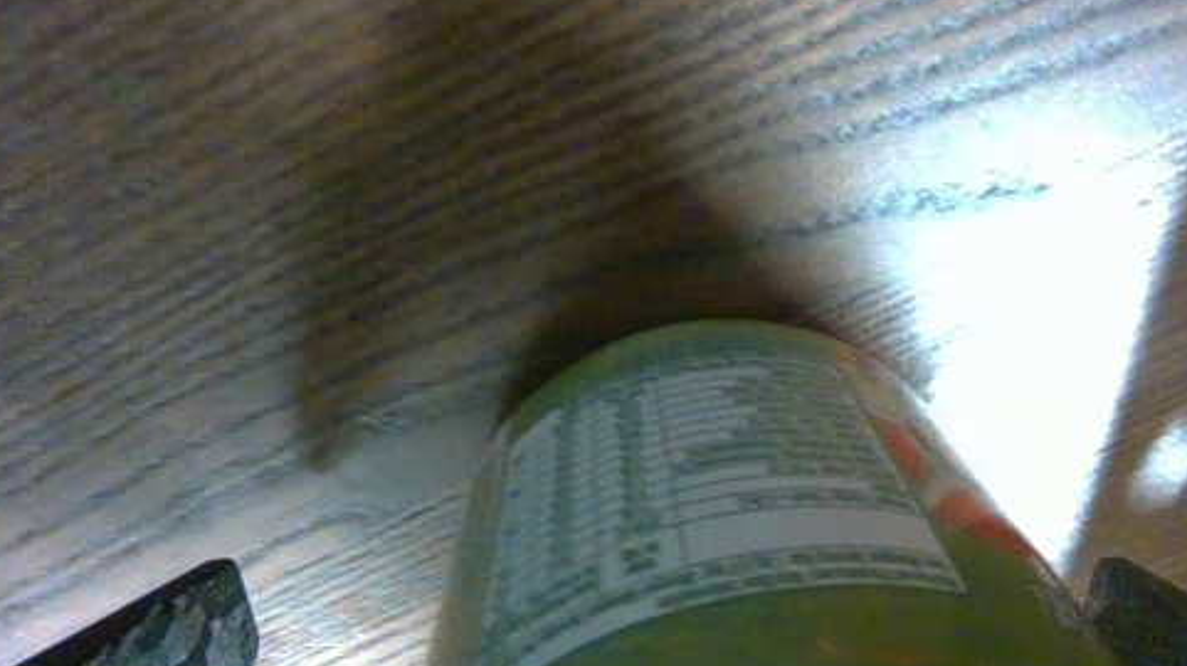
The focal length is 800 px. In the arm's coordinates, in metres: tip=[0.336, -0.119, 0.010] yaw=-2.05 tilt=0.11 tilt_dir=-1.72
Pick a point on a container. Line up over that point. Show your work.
Container: pixel (753, 583)
Where the gripper would land: (656, 501)
Error right in the picture ≈ 0.003 m
Error up in the picture ≈ 0.029 m (as if seen from straight overhead; perspective puts the point's pixel below the landing spot)
Picture right, in the arm's axes = (cos(yaw), sin(yaw)) = (cos(-2.05), sin(-2.05)) = (-0.461, -0.887)
Picture up, in the arm's axes = (-sin(yaw), cos(yaw)) = (0.887, -0.461)
Move = error right * picture right + error up * picture up = 0.003 * (-0.461, -0.887) + 0.029 * (0.887, -0.461) = (0.024, -0.016) m
Target = tip + move = (0.336, -0.119) + (0.024, -0.016) = (0.360, -0.135) m
Distance to move = sqrt(0.024^2 + (-0.016)^2) = 0.029 m
Lined up before moving (within 0.02 m)? 0.029 >= 0.02, so no
